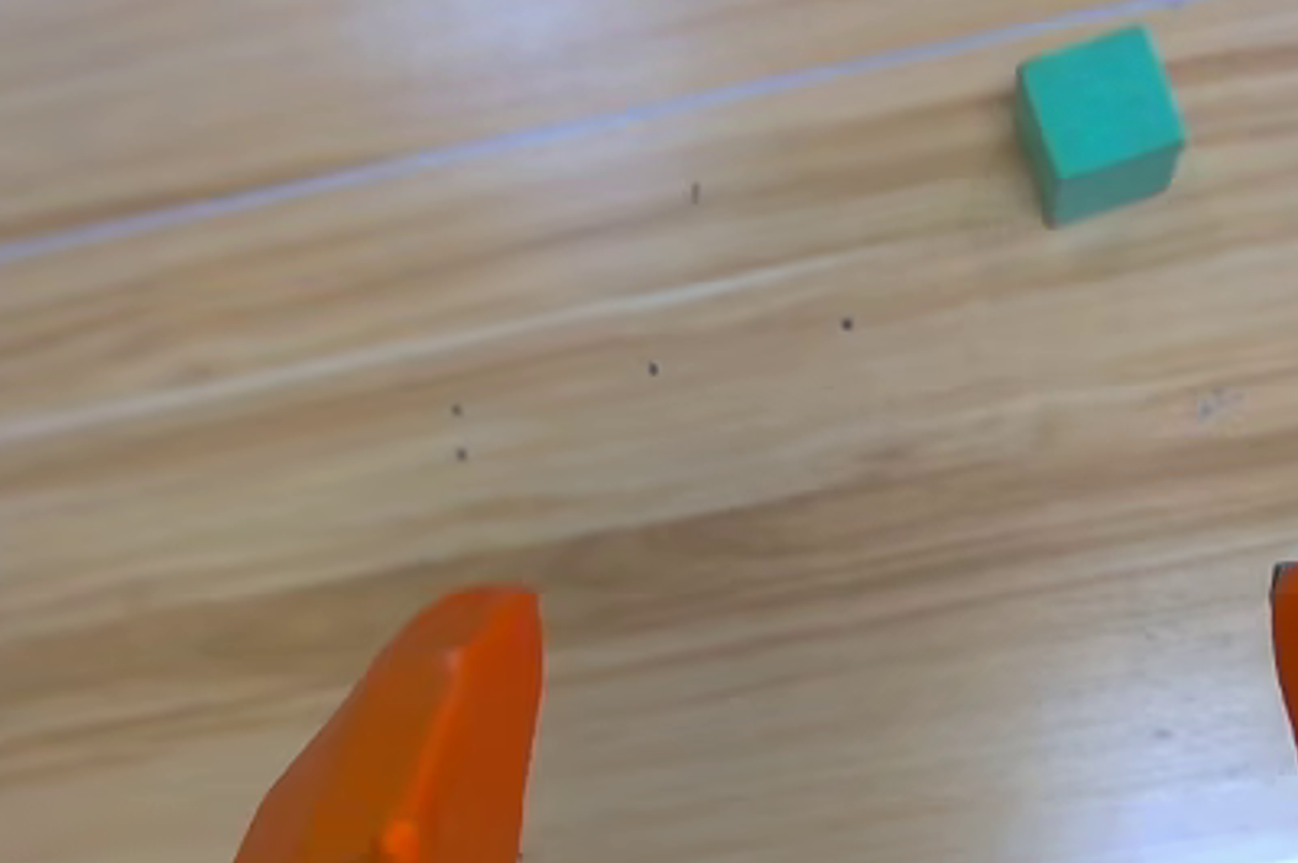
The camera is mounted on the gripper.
Prompt: Quick one: is the green cube under 3 centimetres wide? Write 1 for yes and 0 for no.
Response: 0

